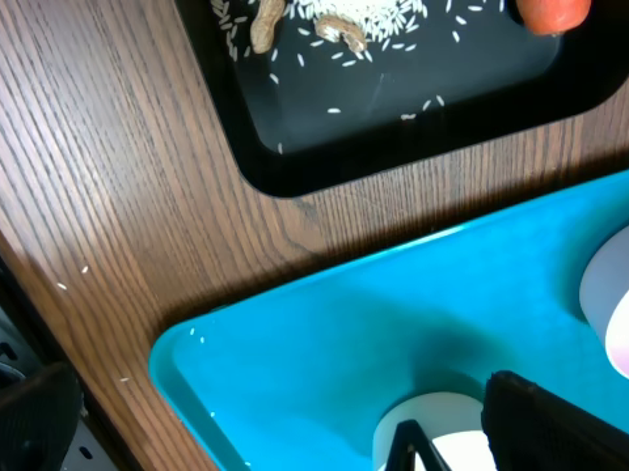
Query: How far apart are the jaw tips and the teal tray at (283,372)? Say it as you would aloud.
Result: two hundred forty-two millimetres
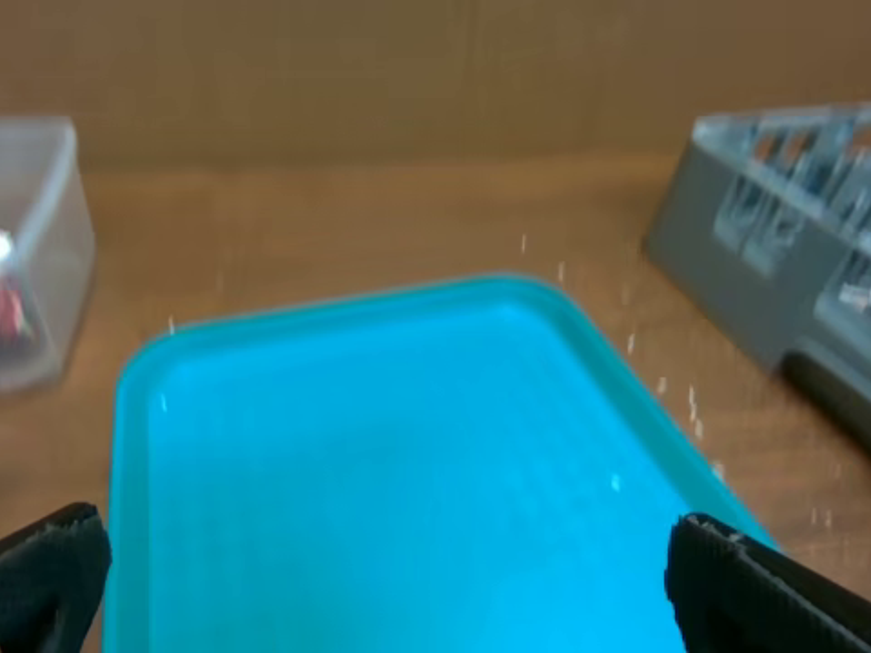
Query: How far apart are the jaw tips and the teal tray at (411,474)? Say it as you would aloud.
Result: two hundred twenty-nine millimetres
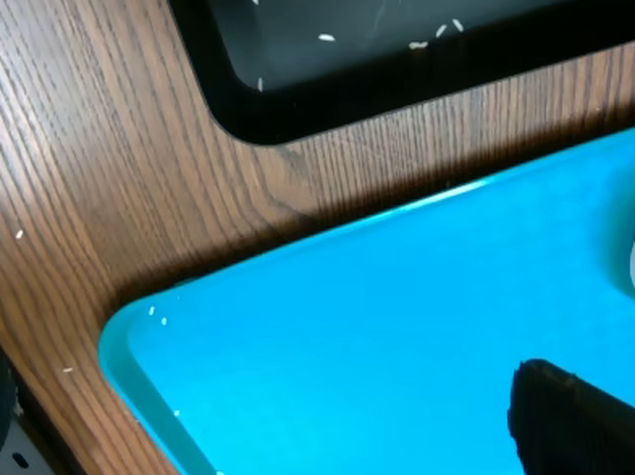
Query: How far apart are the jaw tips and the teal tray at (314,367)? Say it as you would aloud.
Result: two hundred forty-nine millimetres
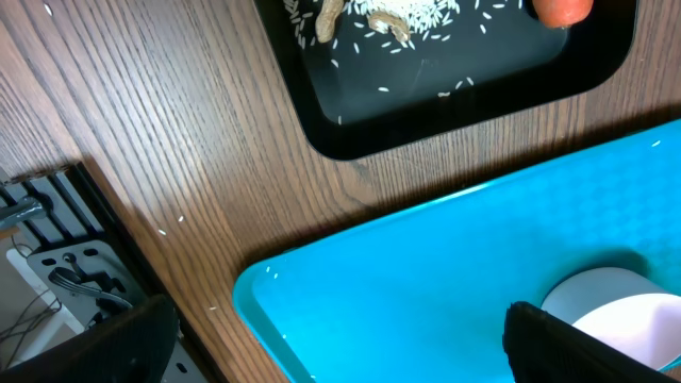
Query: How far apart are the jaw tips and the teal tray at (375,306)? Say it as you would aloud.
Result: two hundred forty-nine millimetres
